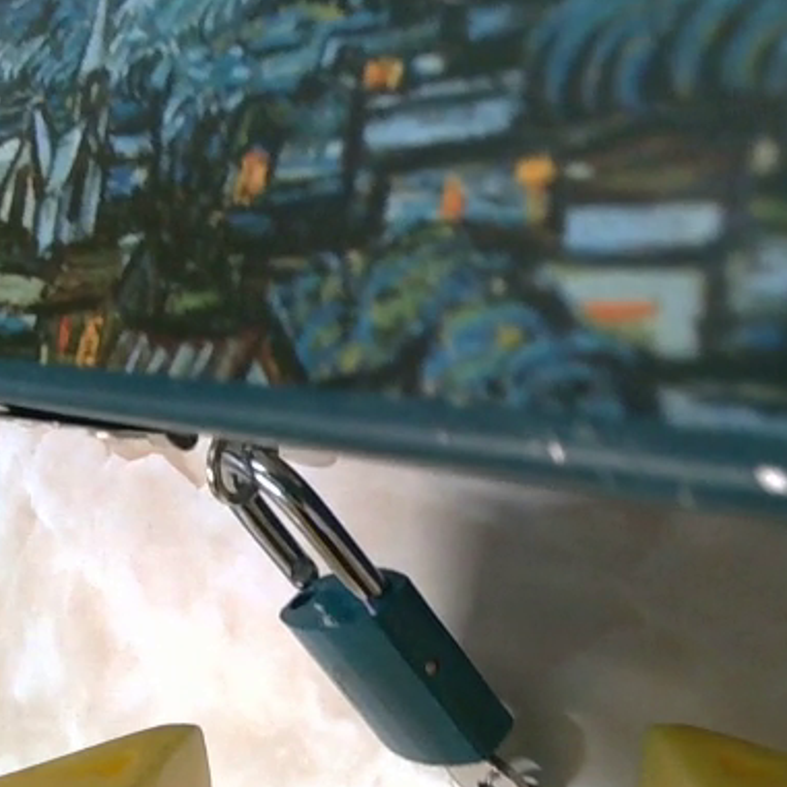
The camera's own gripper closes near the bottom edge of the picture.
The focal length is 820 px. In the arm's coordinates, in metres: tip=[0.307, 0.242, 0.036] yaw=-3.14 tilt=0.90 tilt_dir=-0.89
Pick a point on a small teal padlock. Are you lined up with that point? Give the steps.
Small teal padlock: pixel (389, 664)
Going straight down, the gripper lands at: (473, 755)
Error right in the image ≈ -0.004 m
Error up in the image ≈ 0.011 m
Image right, in the arm's axes = (cos(yaw), sin(yaw)) = (cos(-3.14), sin(-3.14)) = (-1.000, -0.002)
Image up, in the arm's axes = (-sin(yaw), cos(yaw)) = (0.002, -1.000)
Move = error right × image right + error up × image up = -0.004 × (-1.000, -0.002) + 0.011 × (0.002, -1.000) = (0.004, -0.011) m
Target = tip + move = (0.307, 0.242) + (0.004, -0.011) = (0.311, 0.231) m
Distance to move = √(0.004² + (-0.011)²) = 0.012 m
Lined up (within 0.02 m)? 0.012 < 0.02, so yes
